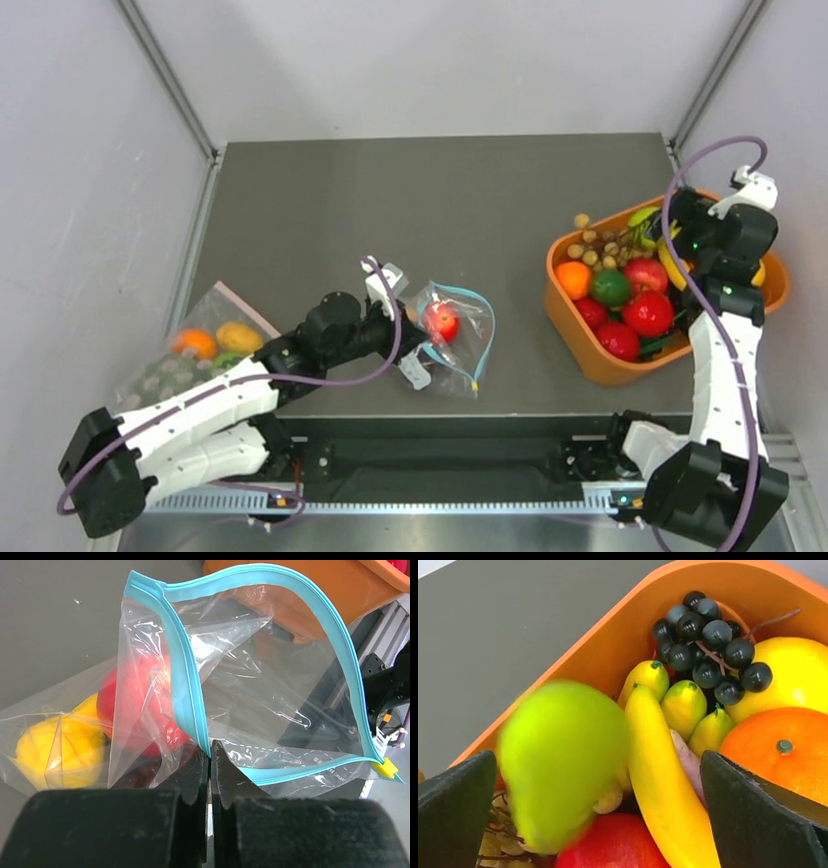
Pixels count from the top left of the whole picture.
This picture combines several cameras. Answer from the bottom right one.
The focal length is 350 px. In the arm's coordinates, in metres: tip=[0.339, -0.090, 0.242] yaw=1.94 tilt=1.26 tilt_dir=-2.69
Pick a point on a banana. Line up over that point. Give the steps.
Banana: at (665, 796)
Where the gripper would land: (630, 785)
Gap right in the picture ≈ 0.022 m
Gap up in the picture ≈ -0.009 m
Picture right, in the arm's axes = (cos(yaw), sin(yaw)) = (cos(1.94), sin(1.94)) = (-0.361, 0.933)
Picture up, in the arm's axes = (-sin(yaw), cos(yaw)) = (-0.933, -0.361)
Move = gap right × picture right + gap up × picture up = 0.022 × (-0.361, 0.933) + (-0.009) × (-0.933, -0.361) = (0.000, 0.024) m
New position = tip + move = (0.339, -0.090) + (0.000, 0.024) = (0.339, -0.066) m
Distance to move = √(0.000² + 0.024²) = 0.024 m
Lined up already (within 0.02 m)? 0.024 ≥ 0.02, so no
